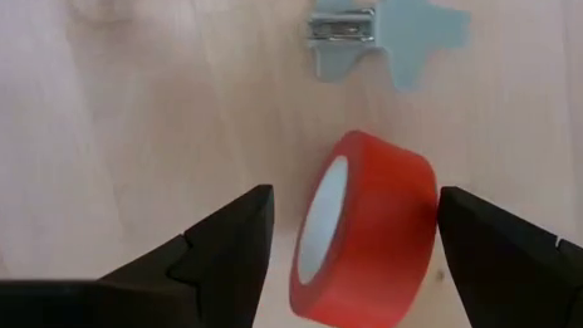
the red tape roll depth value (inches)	4
